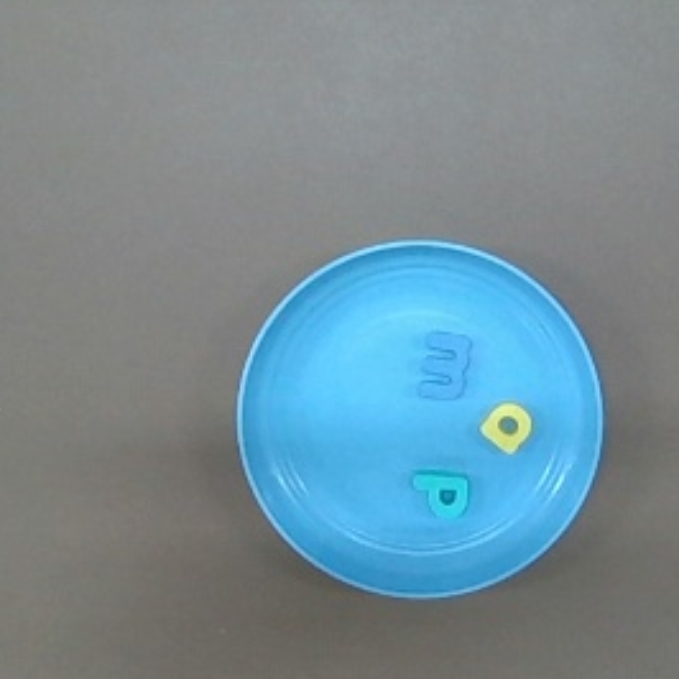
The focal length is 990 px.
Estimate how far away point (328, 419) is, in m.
0.56
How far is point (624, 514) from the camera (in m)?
0.56
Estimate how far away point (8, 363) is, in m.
0.57
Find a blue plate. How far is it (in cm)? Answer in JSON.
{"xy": [419, 407], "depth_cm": 55.4}
